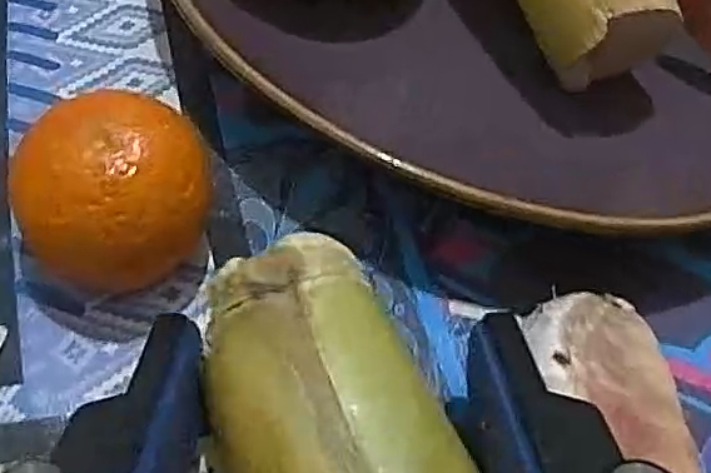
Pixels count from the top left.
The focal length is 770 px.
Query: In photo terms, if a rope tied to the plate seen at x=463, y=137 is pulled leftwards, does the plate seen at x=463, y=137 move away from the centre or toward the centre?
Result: Toward the centre.
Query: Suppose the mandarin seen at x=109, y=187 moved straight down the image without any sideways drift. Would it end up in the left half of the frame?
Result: Yes.
